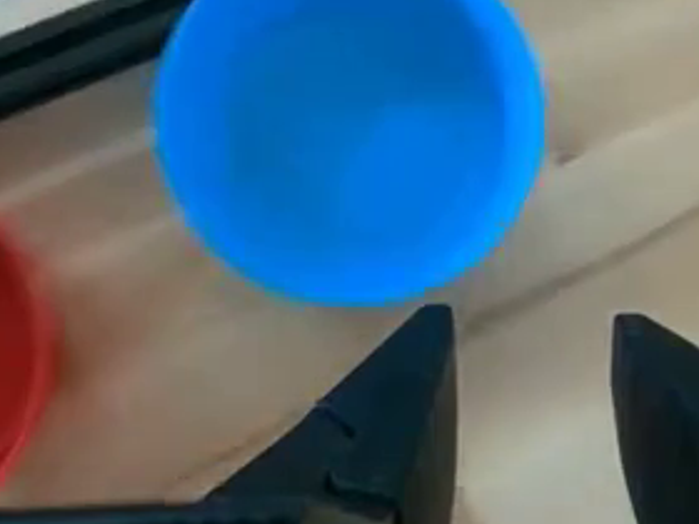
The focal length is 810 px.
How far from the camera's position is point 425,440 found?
74 mm

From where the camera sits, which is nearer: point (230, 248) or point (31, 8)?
point (230, 248)

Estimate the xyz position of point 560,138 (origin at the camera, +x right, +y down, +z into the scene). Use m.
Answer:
(0.080, -0.047, 0.298)

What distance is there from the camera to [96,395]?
29.4 cm

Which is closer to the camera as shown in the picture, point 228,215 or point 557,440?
point 228,215

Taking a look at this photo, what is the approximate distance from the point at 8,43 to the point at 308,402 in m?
0.16

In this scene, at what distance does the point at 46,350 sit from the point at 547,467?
17.3 cm

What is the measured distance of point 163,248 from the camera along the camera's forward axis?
0.972ft

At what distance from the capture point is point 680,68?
298 mm

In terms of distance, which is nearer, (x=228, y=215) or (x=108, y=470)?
(x=228, y=215)

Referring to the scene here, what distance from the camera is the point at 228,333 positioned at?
0.29 m

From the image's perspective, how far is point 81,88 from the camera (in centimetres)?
29.8

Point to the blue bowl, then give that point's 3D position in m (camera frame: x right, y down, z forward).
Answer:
(345, 111), at (-0.001, -0.054, 0.290)

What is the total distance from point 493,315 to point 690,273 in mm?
78

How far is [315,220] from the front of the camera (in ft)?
0.92

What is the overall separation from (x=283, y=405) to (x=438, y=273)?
81 mm

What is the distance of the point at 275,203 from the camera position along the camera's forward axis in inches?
10.79

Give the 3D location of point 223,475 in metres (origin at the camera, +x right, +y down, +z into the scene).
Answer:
(-0.042, 0.073, 0.293)
